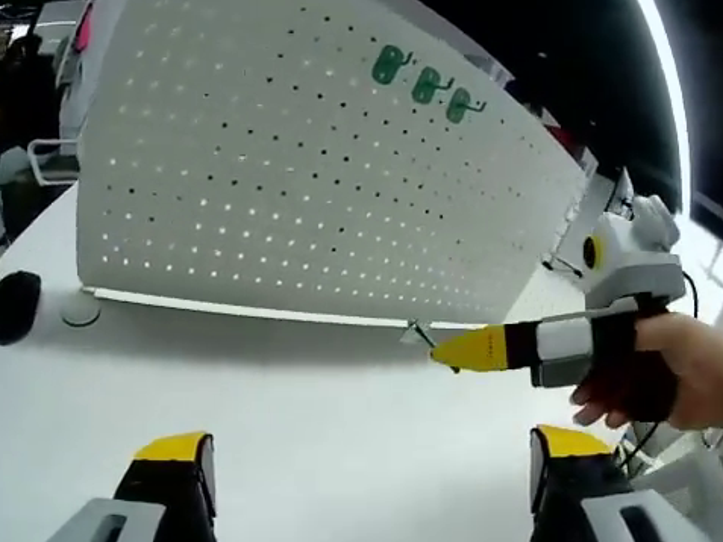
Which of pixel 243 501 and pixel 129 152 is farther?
pixel 129 152

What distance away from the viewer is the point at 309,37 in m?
0.238

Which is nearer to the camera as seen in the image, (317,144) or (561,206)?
(317,144)

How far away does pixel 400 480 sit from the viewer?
23.7 cm

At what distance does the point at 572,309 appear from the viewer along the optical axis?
1.121 metres

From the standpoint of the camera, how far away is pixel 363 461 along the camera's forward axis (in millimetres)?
246

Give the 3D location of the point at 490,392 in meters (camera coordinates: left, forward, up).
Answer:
(-0.184, 0.409, -0.173)

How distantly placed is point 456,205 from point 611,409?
31.9cm

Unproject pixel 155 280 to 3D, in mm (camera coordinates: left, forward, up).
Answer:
(225, 298, -8)

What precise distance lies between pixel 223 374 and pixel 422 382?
23.7 cm

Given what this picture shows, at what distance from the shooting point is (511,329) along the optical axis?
165mm

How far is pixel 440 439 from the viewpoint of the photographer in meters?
0.298

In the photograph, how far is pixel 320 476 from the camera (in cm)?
21.9

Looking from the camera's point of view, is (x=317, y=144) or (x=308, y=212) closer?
(x=317, y=144)

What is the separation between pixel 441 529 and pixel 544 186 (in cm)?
50.5

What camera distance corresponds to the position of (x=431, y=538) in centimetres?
18.8

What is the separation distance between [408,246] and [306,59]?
258mm
